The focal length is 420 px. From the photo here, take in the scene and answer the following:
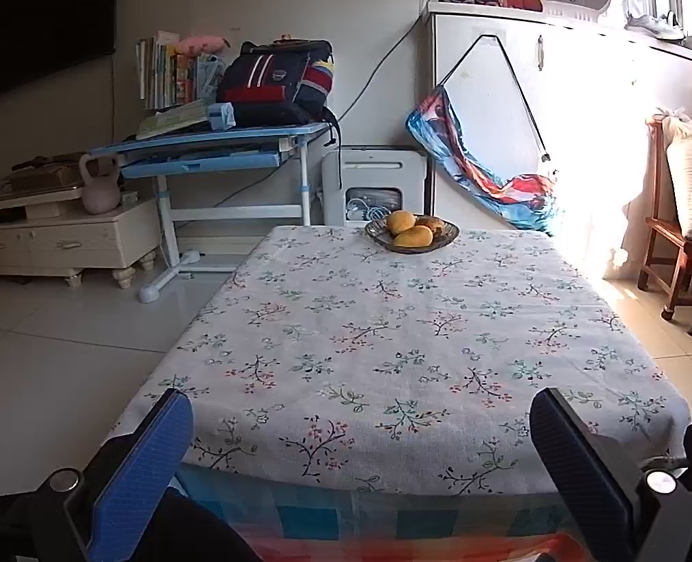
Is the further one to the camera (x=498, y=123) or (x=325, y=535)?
(x=498, y=123)

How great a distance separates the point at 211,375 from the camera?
36.1 cm

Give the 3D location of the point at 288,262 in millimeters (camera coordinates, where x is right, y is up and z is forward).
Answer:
(-83, 27, 604)

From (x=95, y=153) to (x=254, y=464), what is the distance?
1.359m

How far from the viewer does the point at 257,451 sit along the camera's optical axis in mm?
302

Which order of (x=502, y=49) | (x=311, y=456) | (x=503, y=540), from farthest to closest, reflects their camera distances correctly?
(x=502, y=49) → (x=503, y=540) → (x=311, y=456)

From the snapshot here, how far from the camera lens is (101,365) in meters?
1.070

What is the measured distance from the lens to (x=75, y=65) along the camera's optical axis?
59.09 inches

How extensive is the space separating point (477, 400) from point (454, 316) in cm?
14.4

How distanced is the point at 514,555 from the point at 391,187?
121.6cm

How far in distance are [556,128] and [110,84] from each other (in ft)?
6.061

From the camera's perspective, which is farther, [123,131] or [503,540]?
[123,131]

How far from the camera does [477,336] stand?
415mm

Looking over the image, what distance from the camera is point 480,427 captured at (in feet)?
0.951

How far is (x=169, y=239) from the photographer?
1592 millimetres

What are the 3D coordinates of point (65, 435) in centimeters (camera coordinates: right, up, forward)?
(-68.0, -37.4, 80.2)

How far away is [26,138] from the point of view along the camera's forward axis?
5.470 ft

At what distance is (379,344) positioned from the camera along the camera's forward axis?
0.410 metres

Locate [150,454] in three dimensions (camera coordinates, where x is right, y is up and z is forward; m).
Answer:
(-0.047, -0.041, 0.086)

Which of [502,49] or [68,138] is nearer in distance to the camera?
[502,49]

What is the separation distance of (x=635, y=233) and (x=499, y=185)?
0.632 metres

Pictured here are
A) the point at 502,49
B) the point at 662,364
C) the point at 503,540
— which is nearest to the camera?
the point at 503,540

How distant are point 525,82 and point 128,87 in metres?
1.610
